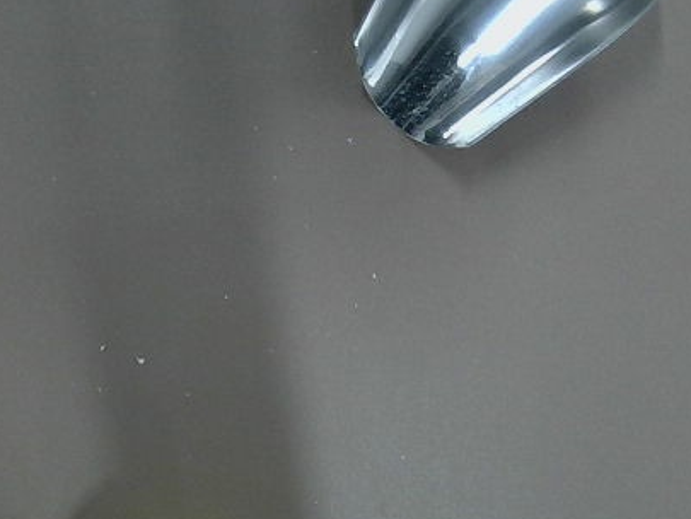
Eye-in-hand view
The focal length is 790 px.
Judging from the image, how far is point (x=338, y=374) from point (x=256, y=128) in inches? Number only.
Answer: 5
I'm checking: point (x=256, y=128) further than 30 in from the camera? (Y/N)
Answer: N.
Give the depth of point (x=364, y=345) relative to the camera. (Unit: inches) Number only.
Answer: 14
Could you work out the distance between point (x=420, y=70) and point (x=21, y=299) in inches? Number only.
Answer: 8
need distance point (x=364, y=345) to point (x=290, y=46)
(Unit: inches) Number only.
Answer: 6
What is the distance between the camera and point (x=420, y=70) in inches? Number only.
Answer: 14
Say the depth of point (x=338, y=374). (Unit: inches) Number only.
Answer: 15
